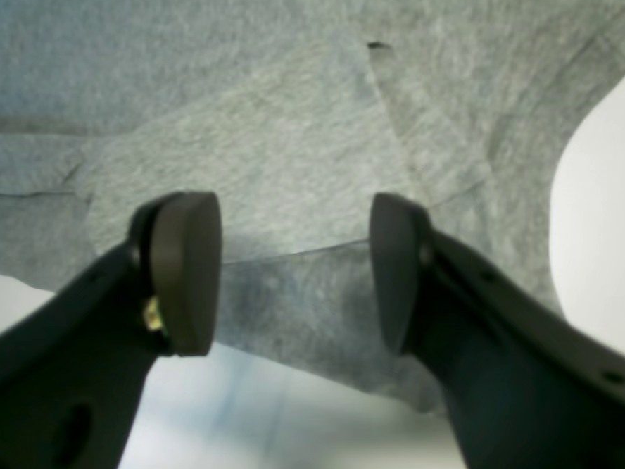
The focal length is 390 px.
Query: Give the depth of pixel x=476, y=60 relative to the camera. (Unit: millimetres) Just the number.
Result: 191
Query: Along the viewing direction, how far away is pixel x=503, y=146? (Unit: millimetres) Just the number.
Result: 187
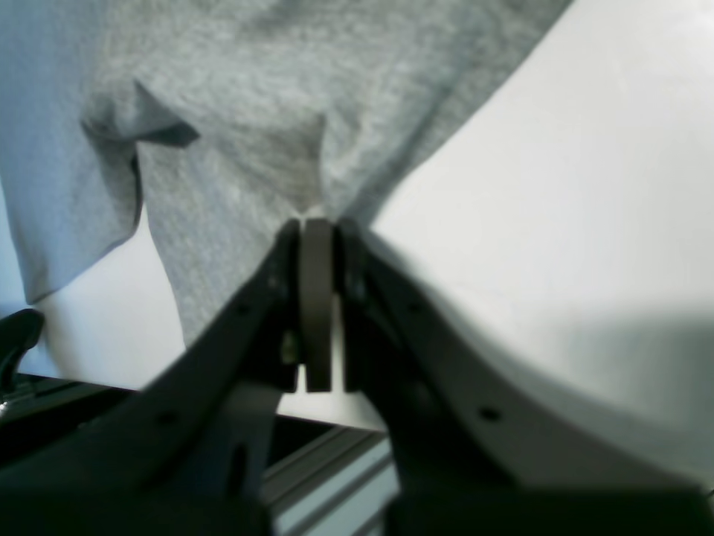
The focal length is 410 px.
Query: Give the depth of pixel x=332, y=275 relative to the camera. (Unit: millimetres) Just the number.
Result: 96
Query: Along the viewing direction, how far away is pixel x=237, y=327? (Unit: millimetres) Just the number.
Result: 77
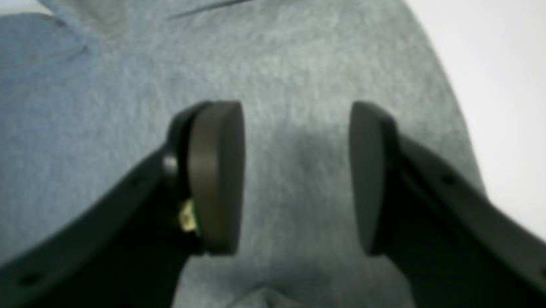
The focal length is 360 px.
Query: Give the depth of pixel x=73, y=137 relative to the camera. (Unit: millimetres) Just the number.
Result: 296
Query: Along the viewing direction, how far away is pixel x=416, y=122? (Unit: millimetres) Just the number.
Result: 194
